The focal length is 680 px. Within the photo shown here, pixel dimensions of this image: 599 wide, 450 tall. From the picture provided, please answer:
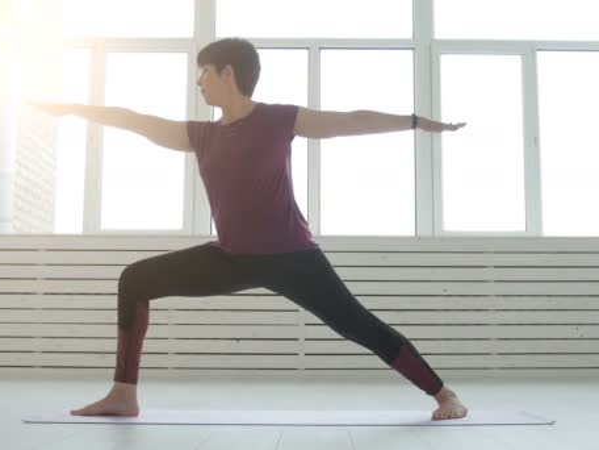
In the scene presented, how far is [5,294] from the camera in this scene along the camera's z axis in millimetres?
4072

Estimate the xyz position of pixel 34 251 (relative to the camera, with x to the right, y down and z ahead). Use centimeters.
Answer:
(-157, 16, 410)

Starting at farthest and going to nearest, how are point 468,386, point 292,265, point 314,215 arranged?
point 314,215
point 468,386
point 292,265

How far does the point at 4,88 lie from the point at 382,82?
2510 millimetres

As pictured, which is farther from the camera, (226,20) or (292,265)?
(226,20)

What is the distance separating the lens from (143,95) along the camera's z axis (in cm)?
464

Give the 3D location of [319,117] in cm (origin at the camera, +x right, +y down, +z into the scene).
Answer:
(6, -33, 210)

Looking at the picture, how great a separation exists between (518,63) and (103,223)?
117 inches

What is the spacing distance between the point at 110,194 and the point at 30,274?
30.0 inches

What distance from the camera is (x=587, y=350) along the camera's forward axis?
399 cm

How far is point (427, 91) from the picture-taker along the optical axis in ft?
14.9

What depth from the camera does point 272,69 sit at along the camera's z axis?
4.63 meters

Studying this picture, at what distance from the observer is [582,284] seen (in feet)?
13.3

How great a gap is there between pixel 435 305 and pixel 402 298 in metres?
0.20

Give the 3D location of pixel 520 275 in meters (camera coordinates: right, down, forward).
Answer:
(1.32, 0.30, 4.06)

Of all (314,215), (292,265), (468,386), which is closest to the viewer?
(292,265)

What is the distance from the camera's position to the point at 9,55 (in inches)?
180

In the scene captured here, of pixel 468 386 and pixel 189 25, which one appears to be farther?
pixel 189 25

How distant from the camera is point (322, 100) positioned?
15.2 ft

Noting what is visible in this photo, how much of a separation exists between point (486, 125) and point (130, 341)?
3212 millimetres

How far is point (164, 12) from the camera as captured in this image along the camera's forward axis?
15.3ft

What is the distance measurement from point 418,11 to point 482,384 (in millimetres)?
2475

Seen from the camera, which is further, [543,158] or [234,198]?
[543,158]
